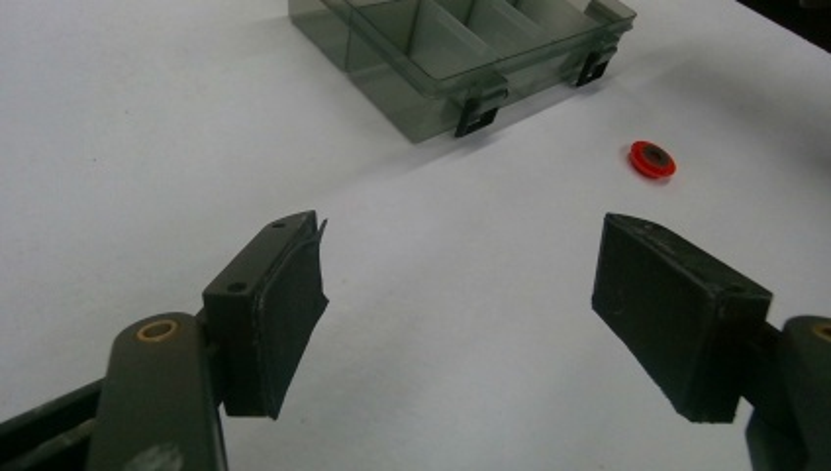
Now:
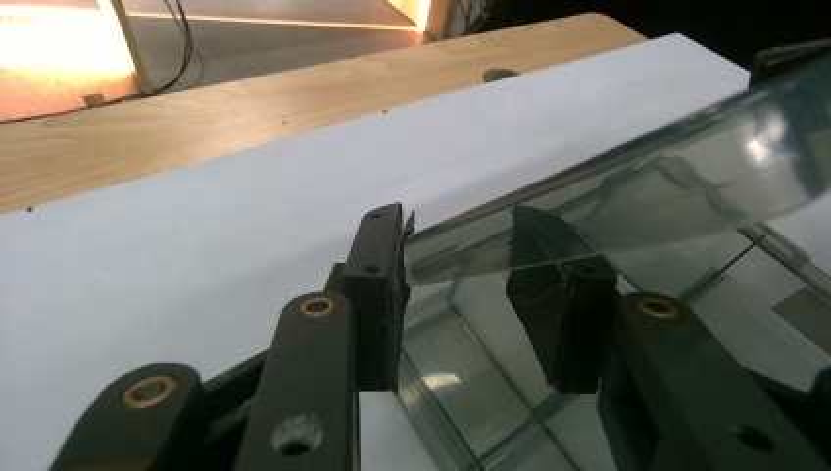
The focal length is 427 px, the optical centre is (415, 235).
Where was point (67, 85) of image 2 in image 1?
out of view
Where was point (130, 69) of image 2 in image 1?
out of view
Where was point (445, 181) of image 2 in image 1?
out of view
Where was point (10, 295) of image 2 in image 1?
out of view
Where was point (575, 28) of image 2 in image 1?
out of view
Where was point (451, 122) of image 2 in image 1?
out of view
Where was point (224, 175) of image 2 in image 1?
out of view
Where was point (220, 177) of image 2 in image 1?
out of view
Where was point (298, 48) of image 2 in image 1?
out of view
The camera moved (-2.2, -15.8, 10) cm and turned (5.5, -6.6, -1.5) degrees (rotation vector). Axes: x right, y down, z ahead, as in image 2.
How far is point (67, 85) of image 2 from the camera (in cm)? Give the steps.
Same point in image 1: out of view, so can't triangulate
Depth ≈ 130.5 cm
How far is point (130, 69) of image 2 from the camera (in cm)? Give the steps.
Same point in image 1: out of view, so can't triangulate
Depth ≈ 134.3 cm
